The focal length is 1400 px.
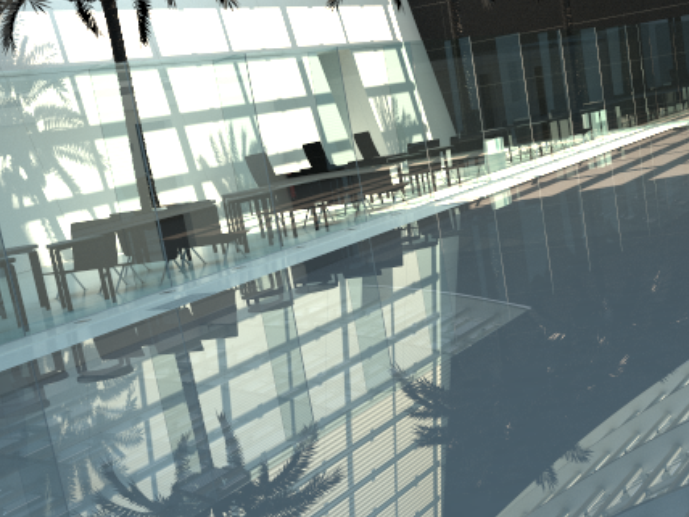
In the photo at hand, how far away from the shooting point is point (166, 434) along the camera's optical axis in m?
8.82

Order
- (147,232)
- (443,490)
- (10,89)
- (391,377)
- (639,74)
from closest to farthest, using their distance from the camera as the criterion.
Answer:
(443,490), (391,377), (10,89), (147,232), (639,74)

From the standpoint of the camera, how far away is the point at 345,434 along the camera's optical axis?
793 cm

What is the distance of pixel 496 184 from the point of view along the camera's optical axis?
26318mm

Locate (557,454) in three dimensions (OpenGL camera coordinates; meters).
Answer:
(1.03, -0.94, -6.67)

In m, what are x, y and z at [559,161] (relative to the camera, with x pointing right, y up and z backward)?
(4.50, 1.98, -29.93)

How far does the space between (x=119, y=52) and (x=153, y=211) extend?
812 cm

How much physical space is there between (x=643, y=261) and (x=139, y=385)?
4858 mm

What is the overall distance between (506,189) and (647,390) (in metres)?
17.4

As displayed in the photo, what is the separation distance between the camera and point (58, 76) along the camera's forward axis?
15986 mm

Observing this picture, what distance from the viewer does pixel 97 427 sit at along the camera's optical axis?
9.43m

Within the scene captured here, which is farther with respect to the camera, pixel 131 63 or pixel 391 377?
pixel 131 63

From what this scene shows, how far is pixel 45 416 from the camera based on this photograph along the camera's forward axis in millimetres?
10205

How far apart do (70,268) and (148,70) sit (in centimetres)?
306

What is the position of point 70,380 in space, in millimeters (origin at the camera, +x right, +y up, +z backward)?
(-2254, -1014, -11679)

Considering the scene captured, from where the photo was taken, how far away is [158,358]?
12.1 metres

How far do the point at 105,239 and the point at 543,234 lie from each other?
504cm

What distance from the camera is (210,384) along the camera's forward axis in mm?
10365

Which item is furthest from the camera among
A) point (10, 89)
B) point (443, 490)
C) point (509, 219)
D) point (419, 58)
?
point (419, 58)

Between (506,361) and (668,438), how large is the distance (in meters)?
2.70

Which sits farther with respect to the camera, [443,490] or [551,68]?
[551,68]

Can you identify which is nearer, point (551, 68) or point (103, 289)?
point (103, 289)

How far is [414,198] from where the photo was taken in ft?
79.3
